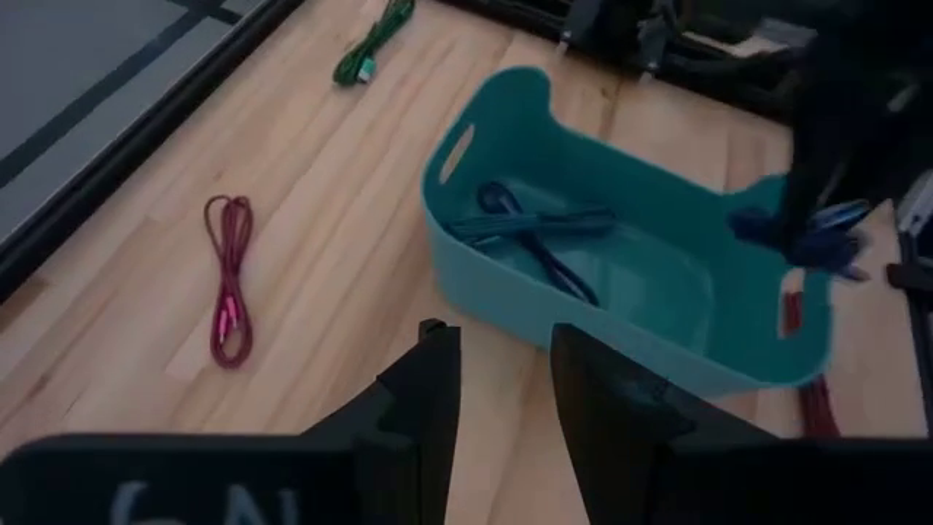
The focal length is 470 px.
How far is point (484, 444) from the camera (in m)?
0.344
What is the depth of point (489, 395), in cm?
36.2
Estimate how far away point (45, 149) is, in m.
1.356
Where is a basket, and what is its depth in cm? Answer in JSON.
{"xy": [685, 283], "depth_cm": 43.2}
